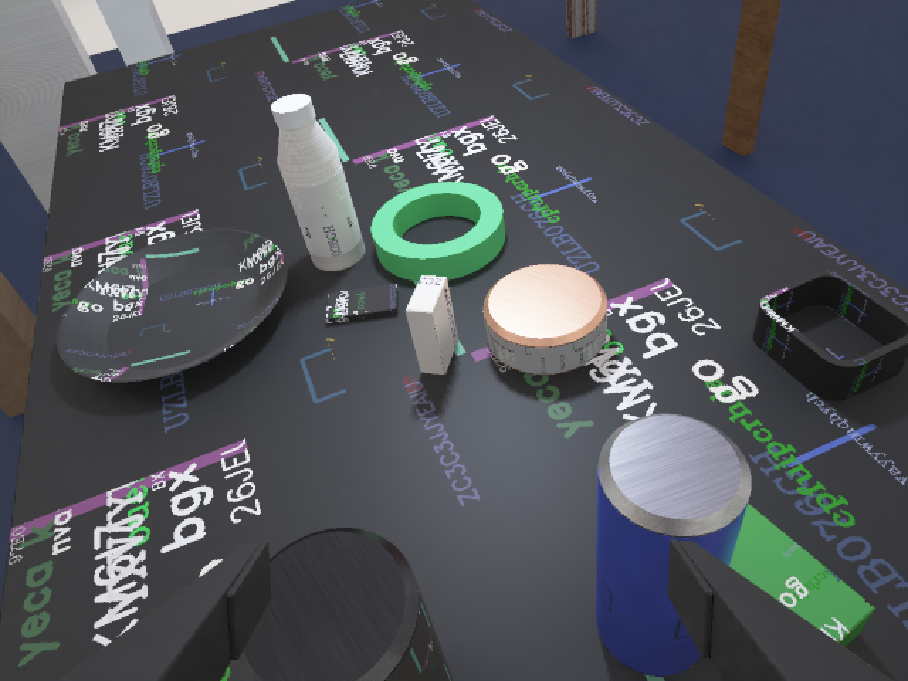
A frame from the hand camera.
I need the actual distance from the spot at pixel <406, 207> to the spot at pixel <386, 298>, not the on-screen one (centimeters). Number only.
11
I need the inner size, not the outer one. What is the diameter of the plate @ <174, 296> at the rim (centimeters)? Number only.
18
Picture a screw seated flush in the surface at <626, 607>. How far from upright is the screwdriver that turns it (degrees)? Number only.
90
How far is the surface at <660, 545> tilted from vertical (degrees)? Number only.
0
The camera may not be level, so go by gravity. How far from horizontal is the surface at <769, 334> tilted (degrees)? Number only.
90
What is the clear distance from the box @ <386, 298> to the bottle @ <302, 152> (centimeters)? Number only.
4
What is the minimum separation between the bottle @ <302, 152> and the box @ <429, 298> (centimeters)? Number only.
12
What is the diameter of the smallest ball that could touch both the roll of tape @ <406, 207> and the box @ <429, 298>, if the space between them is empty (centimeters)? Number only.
7
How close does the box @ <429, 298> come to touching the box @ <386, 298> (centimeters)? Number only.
4
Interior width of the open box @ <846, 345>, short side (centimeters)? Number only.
6
